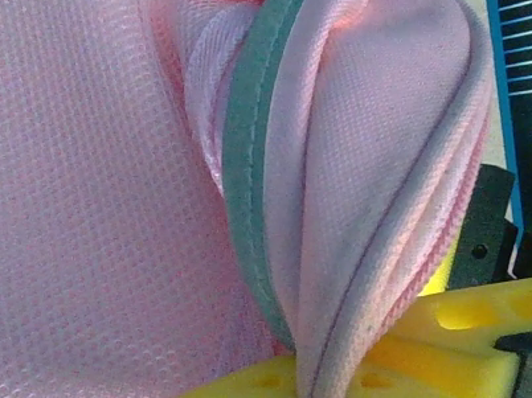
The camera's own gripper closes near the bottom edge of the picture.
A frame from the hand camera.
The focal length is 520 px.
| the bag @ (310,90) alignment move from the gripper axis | 0.2cm left / 4.7cm up |
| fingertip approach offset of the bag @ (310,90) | 2.6cm |
